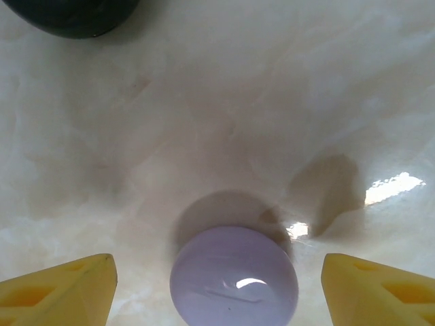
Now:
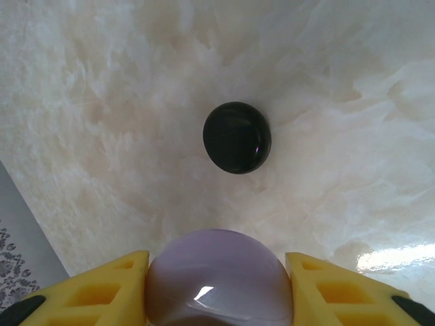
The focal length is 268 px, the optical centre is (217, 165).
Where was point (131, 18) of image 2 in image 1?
out of view
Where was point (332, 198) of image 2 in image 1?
[283, 72]
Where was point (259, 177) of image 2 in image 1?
[134, 58]
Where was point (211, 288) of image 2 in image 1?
moved
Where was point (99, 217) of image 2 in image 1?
out of view
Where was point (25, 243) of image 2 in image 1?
out of view
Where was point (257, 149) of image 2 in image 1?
out of view
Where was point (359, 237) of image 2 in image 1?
[332, 144]
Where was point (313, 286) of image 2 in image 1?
on the gripper
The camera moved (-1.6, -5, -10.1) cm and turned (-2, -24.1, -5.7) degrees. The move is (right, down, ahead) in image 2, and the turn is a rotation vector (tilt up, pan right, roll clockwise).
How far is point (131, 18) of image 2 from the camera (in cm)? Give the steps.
Same point in image 1: out of view, so can't triangulate
Depth ≈ 21.4 cm
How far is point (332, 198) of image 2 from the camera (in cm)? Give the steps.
Same point in image 1: (283, 72)
Lens distortion: small
Without the rotation = (283, 72) rotated by (2, 24.1, 5.7) degrees = (441, 53)
Shift in y = 53 − 198 = -145 px
Pixels from centre = 53 − 165 = -112 px
Depth = (focal length × move down − pixels from centre × move ahead) / shift = (268 × (-5) − (-112) × (-10.1)) / (-145) = (-1340 − 1131.2) / (-145) = -2471.2 / (-145) = 17.0 cm
